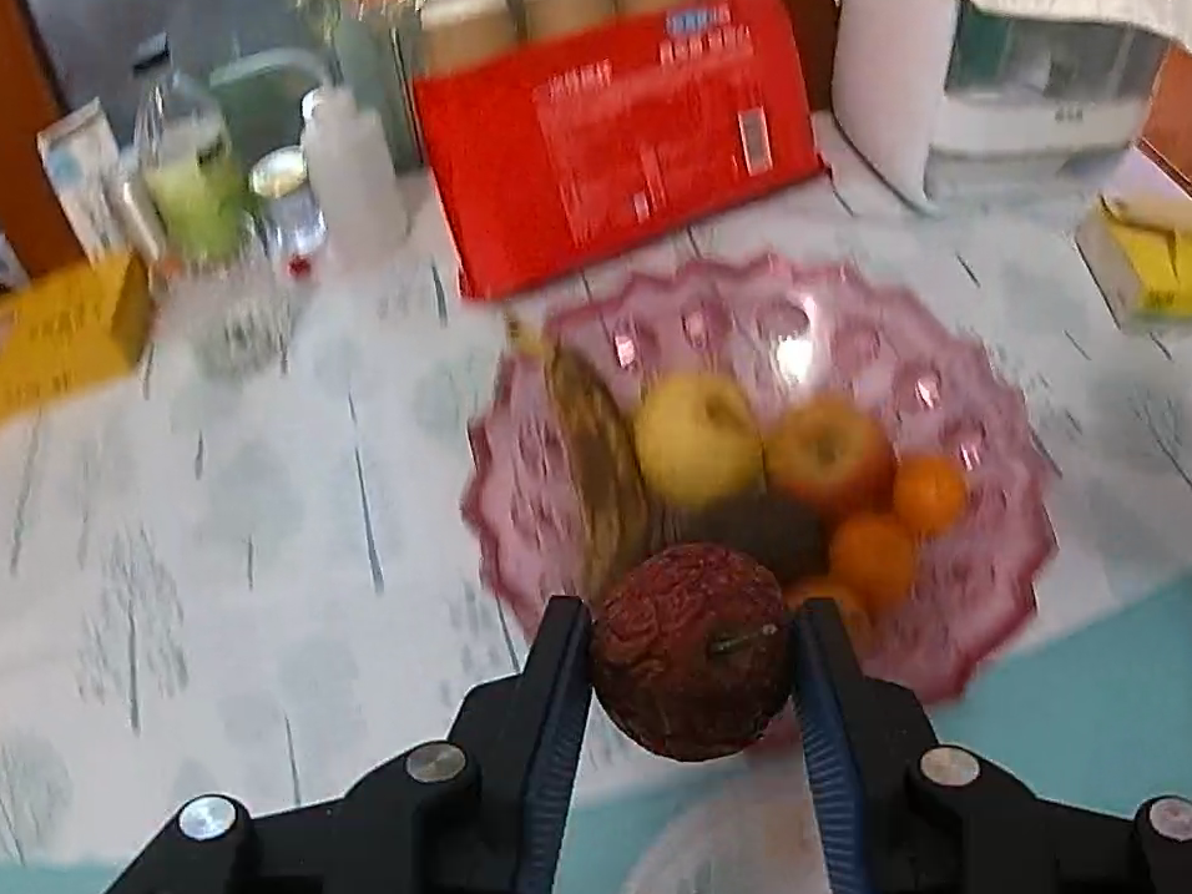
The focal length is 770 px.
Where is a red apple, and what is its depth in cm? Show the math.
Position in the image: (829, 453)
Opposite edges: (774, 421), (888, 484)
Apparent size = sqrt((888 - 774)^2 + (484 - 421)^2) = 130 px
True size ≈ 6.4 cm
Depth = focal length * true size / apparent size = 770 * 6.4 / 130 = 37.9 cm
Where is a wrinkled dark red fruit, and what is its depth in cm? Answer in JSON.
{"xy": [692, 655], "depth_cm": 10.5}
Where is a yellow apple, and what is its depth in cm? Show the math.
Position in the image: (697, 434)
Opposite edges: (637, 457), (754, 418)
Apparent size = sqrt((754 - 637)^2 + (457 - 418)^2) = 123 px
True size ≈ 6.2 cm
Depth = focal length * true size / apparent size = 770 * 6.2 / 123 = 38.8 cm
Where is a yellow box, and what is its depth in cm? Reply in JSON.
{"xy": [55, 338], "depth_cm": 43.1}
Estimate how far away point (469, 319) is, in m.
0.50
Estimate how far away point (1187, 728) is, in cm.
32.5
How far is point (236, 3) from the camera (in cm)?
47.1
